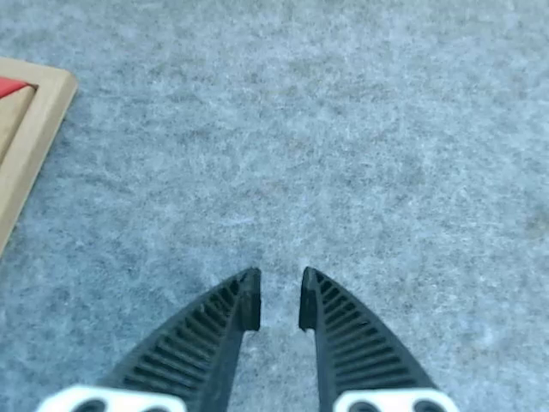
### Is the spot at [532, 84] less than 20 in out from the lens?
yes

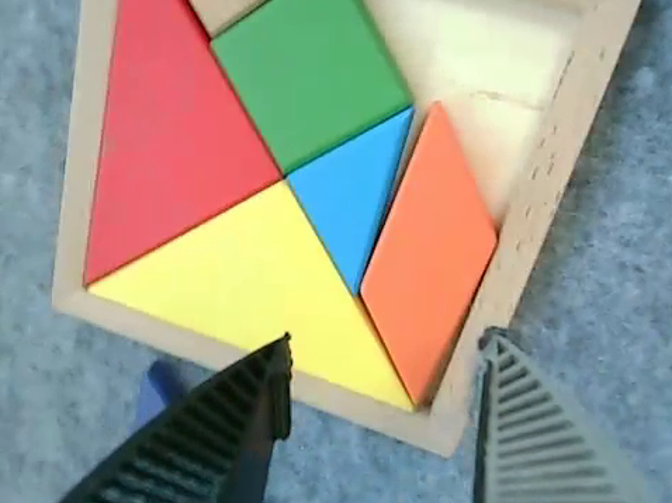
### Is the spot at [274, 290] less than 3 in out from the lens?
no

